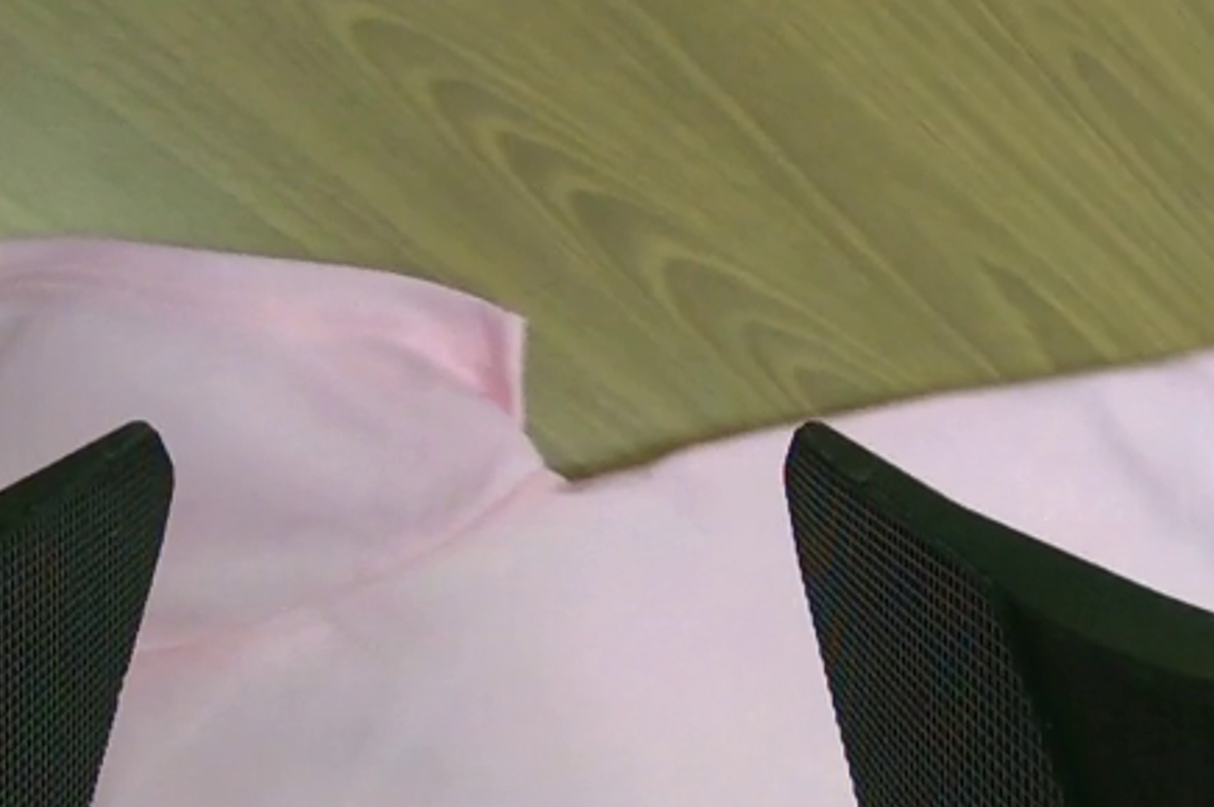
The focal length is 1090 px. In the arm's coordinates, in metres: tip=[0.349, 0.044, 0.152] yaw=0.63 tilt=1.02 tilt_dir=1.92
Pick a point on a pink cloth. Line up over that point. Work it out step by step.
Pink cloth: at (474, 708)
Going straight down, the gripper lands at: (268, 429)
Error right in the image ≈ 0.056 m
Error up in the image ≈ -0.076 m
Image right, in the arm's axes = (cos(yaw), sin(yaw)) = (cos(0.63), sin(0.63)) = (0.808, 0.589)
Image up, in the arm's axes = (-sin(yaw), cos(yaw)) = (-0.589, 0.808)
Move = error right × image right + error up × image up = 0.056 × (0.808, 0.589) + (-0.076) × (-0.589, 0.808) = (0.090, -0.028) m
Target = tip + move = (0.349, 0.044) + (0.090, -0.028) = (0.439, 0.016) m
Length of the move = √(0.090² + (-0.028)²) = 0.094 m
Lined up before the move (within 0.02 m)? 0.094 ≥ 0.02, so no
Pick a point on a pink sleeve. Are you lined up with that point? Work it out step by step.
Pink sleeve: at (332, 407)
Going straight down, the gripper lands at: (268, 429)
Error right in the image ≈ 0.016 m
Error up in the image ≈ 0.005 m
Image right, in the arm's axes = (cos(yaw), sin(yaw)) = (cos(0.63), sin(0.63)) = (0.808, 0.589)
Image up, in the arm's axes = (-sin(yaw), cos(yaw)) = (-0.589, 0.808)
Move = error right × image right + error up × image up = 0.016 × (0.808, 0.589) + 0.005 × (-0.589, 0.808) = (0.010, 0.013) m
Target = tip + move = (0.349, 0.044) + (0.010, 0.013) = (0.359, 0.057) m
Length of the move = √(0.010² + 0.013²) = 0.016 m
Lined up (within 0.02 m)? 0.016 < 0.02, so yes
